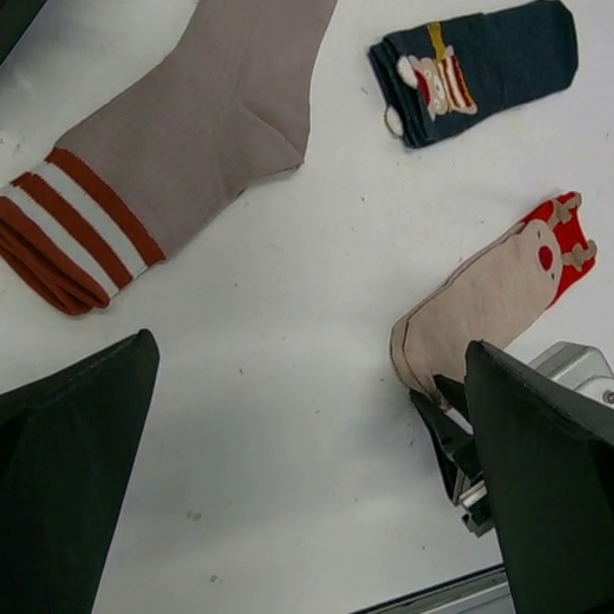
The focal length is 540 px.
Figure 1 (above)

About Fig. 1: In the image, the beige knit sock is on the right.
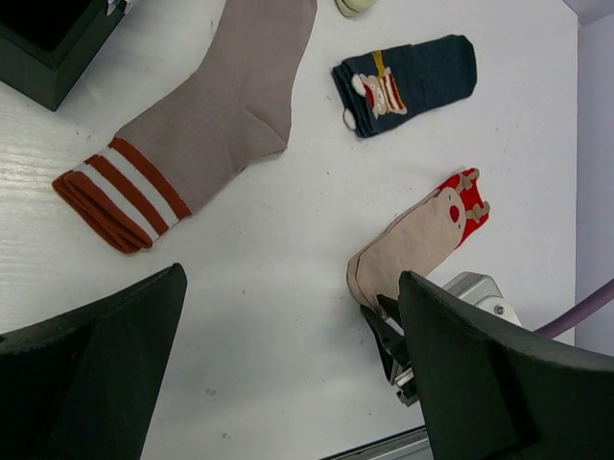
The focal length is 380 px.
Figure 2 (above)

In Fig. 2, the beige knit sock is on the right.
